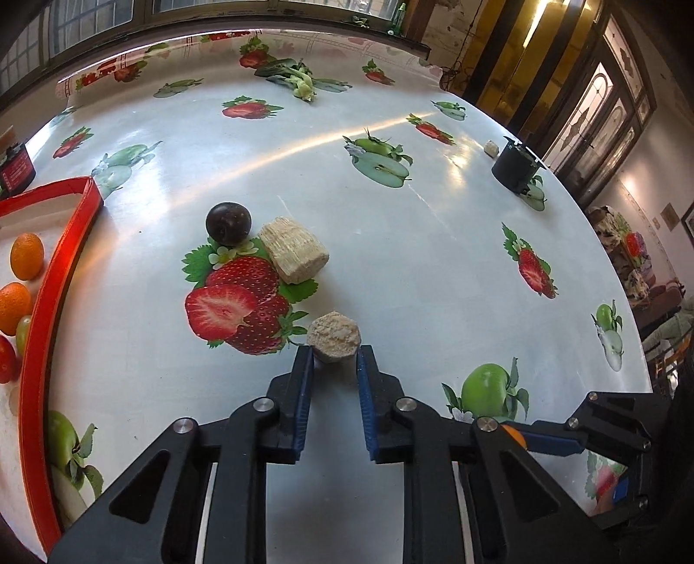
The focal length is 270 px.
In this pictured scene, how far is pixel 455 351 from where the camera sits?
151 mm

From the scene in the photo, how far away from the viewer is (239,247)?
15.7 centimetres

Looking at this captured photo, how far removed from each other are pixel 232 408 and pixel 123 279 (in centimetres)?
10.4

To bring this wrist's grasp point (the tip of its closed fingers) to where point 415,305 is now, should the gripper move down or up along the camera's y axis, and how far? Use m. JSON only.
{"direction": "up", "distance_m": 0.022}

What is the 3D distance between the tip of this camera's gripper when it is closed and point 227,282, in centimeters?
7.1

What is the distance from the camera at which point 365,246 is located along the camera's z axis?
0.18 meters

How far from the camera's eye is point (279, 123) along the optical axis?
0.824ft

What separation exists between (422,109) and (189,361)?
521 mm

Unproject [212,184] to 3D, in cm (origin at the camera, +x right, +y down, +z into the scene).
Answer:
(-9.3, -7.8, 18.2)

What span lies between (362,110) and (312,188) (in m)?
0.22

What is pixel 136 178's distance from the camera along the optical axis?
0.17 m

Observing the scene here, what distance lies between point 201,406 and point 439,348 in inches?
5.32

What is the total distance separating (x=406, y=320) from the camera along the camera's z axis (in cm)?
15.5

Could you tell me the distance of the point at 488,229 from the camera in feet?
0.76

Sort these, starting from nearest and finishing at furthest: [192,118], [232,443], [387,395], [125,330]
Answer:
[232,443] → [387,395] → [125,330] → [192,118]

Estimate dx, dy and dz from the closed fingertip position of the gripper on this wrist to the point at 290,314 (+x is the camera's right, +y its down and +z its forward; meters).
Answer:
(-0.023, -0.019, 0.012)

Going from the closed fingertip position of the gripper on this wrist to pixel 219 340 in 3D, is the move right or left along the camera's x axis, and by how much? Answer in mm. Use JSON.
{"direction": "left", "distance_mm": 58}

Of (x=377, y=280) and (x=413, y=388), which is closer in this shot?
(x=413, y=388)

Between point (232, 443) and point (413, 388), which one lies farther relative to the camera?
point (413, 388)

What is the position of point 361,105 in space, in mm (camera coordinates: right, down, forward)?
(42, -269, 334)

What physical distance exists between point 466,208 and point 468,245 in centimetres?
5.7

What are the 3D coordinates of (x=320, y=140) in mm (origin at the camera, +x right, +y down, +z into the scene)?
(-13, -147, 245)

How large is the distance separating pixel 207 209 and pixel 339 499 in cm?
19.2

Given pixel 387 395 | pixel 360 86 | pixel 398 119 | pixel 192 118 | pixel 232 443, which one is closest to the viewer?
pixel 232 443

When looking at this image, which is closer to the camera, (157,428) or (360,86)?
(157,428)

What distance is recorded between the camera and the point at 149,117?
0.23 meters

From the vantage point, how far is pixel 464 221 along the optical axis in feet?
0.74
